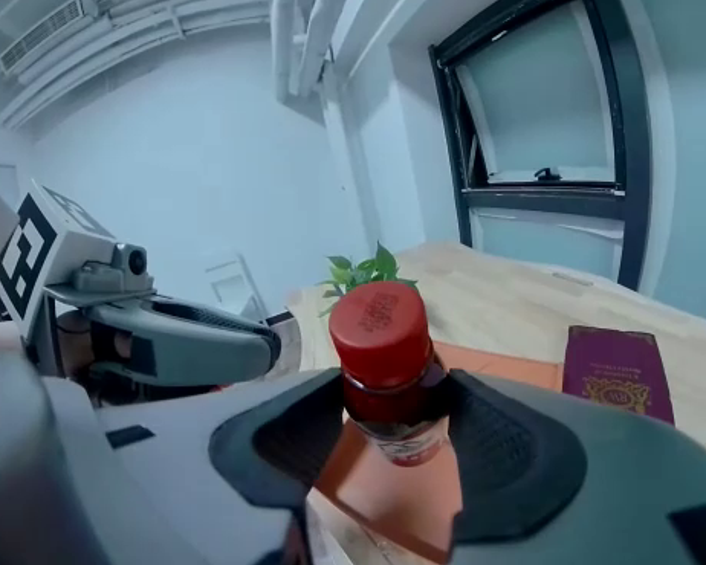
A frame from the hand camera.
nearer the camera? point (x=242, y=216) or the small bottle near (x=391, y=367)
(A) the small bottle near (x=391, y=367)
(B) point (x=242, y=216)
A

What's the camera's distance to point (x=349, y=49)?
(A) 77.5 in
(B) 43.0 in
B

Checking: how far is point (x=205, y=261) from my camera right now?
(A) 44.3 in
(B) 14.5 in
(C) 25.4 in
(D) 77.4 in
D

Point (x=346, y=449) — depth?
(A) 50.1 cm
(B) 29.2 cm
B

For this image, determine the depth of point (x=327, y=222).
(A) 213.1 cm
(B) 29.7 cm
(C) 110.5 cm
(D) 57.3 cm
A

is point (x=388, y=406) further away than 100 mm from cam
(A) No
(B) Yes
A

